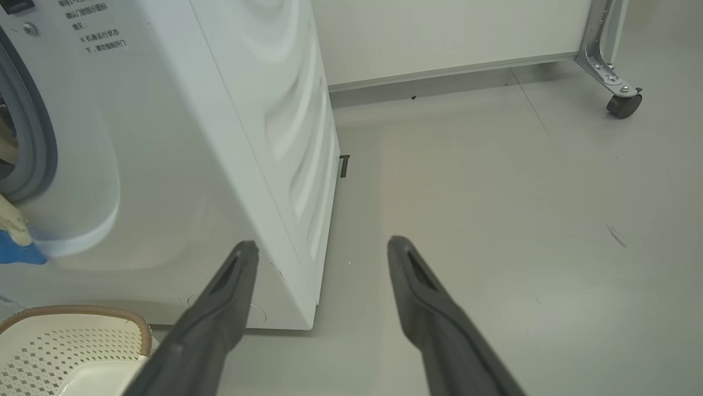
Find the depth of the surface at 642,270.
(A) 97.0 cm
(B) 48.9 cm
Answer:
B
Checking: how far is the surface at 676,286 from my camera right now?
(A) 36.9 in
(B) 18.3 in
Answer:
B
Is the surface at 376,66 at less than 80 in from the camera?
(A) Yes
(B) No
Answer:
A
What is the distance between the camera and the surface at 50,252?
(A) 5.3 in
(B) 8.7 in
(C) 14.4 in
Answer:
C
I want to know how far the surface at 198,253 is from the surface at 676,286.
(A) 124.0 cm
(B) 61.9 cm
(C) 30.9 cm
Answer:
B
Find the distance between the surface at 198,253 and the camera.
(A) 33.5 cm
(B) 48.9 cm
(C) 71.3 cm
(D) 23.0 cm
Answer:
A
